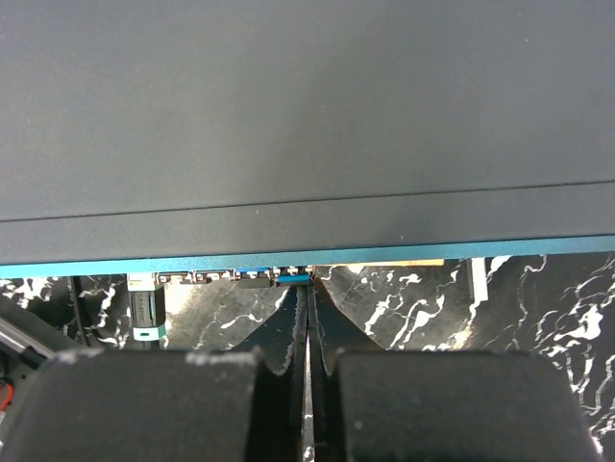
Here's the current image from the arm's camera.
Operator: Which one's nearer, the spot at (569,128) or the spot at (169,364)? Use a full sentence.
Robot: Measured from the camera, the closer of the spot at (569,128) and the spot at (169,364) is the spot at (169,364).
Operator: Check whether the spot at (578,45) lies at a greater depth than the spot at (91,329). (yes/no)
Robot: no
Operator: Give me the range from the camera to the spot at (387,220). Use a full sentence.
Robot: Seen from the camera, the spot at (387,220) lies at a depth of 0.120 meters.
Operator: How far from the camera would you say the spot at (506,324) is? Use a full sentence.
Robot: The z-distance from the camera to the spot at (506,324) is 0.430 meters.
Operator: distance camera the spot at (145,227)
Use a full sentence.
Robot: In camera coordinates, the spot at (145,227) has a depth of 0.127 meters.
